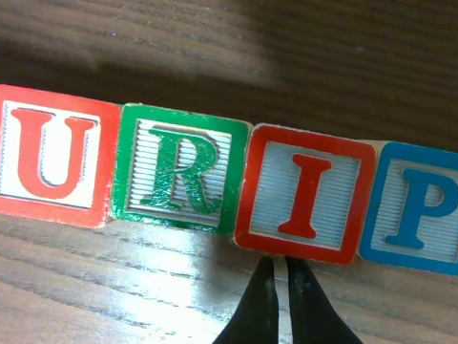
Question: I'm about to grab the green-edged cube. How wide is it?
Answer: About 2.9 cm, judging by the image.

